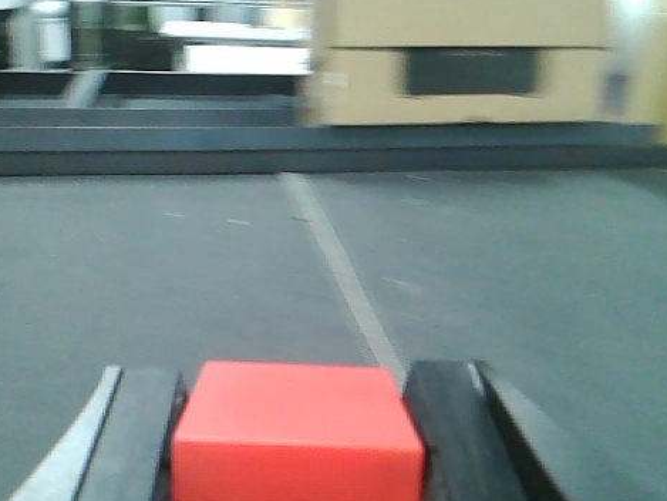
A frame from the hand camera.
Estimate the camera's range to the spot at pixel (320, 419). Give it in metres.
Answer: about 0.099 m
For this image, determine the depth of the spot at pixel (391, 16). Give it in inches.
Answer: about 40.9 in
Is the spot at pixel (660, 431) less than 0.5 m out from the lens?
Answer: nope
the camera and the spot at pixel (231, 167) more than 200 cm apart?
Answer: nope
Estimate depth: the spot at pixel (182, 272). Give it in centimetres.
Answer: about 78.3 cm
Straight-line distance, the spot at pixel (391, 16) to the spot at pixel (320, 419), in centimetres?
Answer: about 101.5 cm
